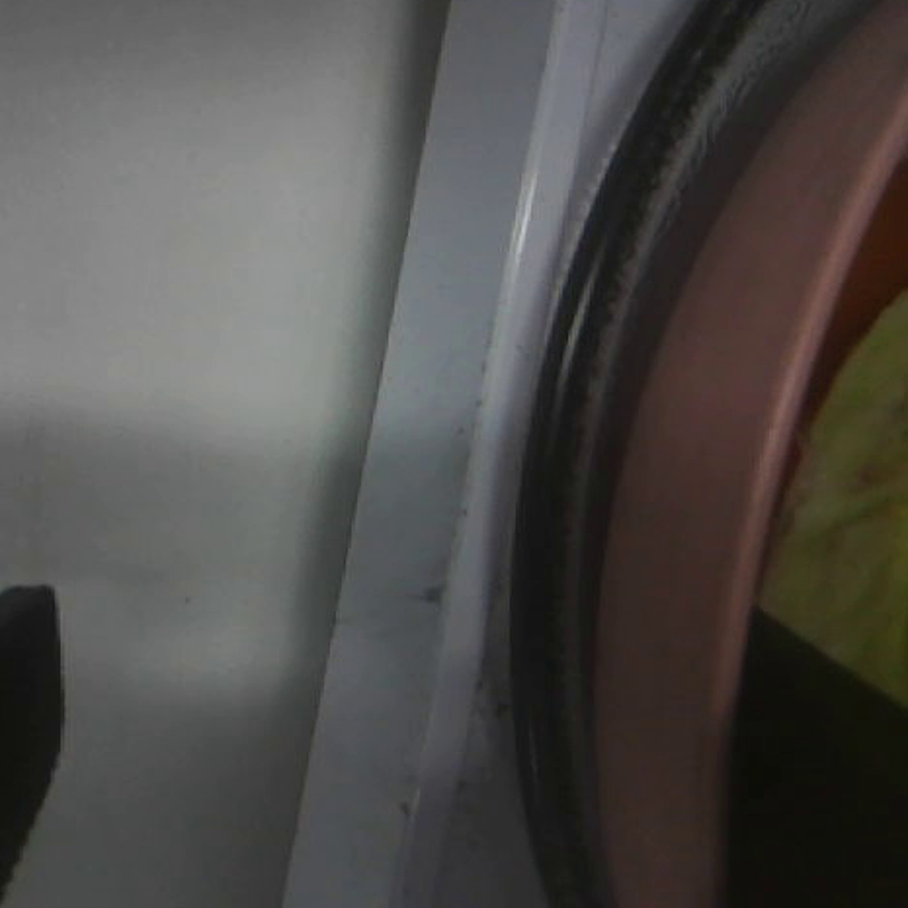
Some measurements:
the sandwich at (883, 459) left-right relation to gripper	right
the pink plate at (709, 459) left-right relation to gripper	right
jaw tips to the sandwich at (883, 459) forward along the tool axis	1.9 cm
